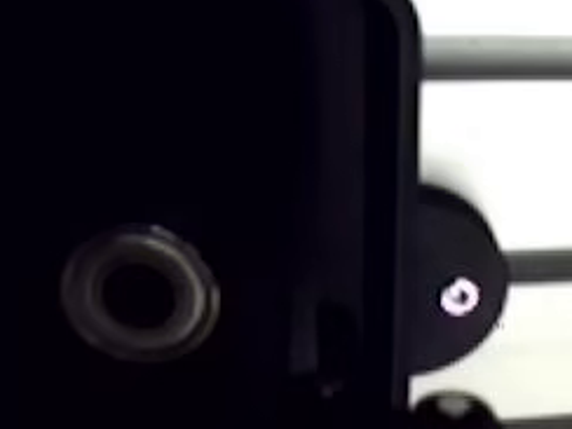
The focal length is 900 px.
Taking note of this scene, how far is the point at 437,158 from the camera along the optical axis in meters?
0.19

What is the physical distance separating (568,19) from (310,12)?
0.05m

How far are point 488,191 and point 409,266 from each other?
30mm

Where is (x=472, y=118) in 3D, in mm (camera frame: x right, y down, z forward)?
(39, -20, 186)

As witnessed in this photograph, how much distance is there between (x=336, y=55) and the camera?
0.570 ft

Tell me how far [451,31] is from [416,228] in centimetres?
4.1

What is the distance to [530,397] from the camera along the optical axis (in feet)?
0.72

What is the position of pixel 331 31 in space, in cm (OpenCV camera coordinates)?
(0.9, -3.5, 17.2)

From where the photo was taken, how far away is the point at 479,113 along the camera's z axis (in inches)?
7.32

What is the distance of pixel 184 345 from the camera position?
19.0 cm

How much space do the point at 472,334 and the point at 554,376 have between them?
0.04 metres

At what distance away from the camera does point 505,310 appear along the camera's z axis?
20.8cm

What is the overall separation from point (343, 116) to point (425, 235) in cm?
3.1

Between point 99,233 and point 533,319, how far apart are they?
0.338 ft

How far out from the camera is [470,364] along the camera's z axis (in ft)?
0.70

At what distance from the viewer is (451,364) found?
0.659 feet

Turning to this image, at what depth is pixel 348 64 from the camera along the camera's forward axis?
175mm

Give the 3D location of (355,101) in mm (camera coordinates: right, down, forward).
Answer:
(14, -22, 178)
